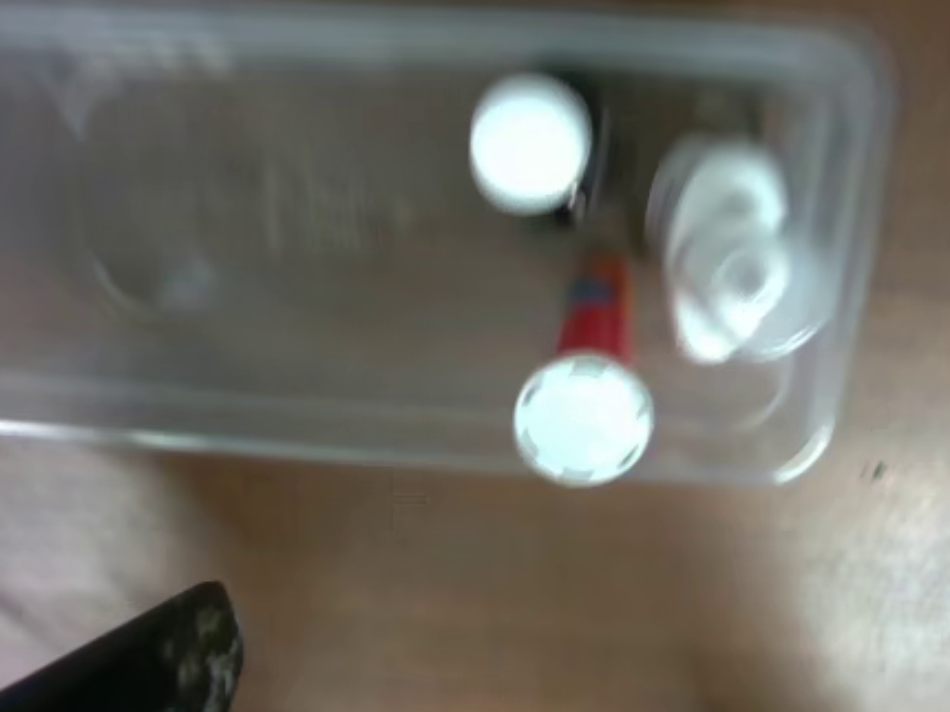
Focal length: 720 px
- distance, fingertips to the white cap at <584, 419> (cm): 8.5
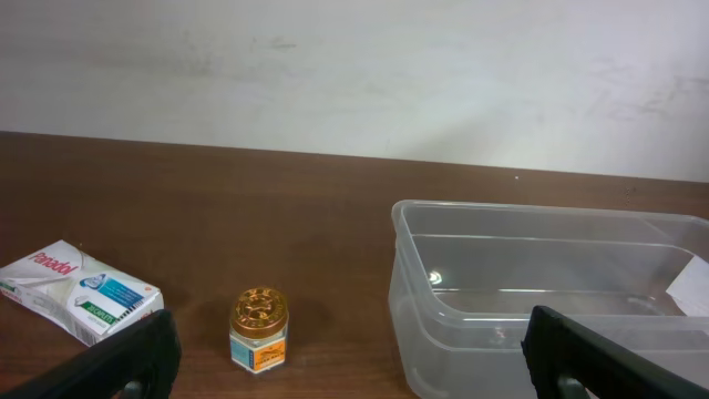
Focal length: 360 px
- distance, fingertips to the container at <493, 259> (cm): 28.8
